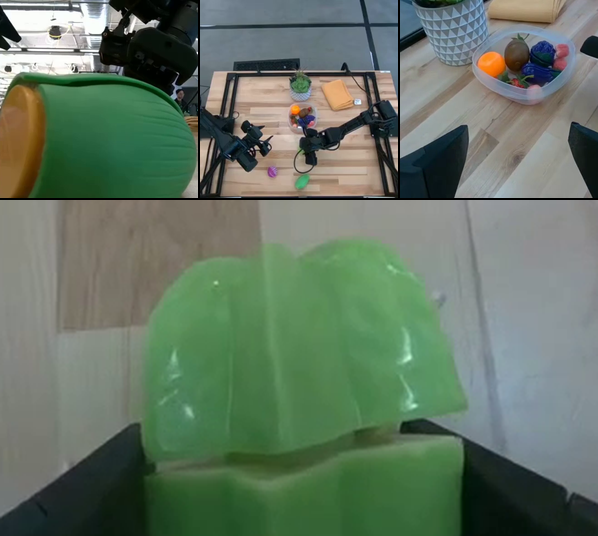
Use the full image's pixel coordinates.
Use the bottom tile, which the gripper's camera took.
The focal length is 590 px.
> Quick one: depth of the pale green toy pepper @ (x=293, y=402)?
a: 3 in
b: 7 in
a
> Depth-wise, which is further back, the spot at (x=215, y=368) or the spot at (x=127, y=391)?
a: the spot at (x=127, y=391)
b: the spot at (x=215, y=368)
a
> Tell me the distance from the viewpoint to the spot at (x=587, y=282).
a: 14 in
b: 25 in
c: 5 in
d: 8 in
c
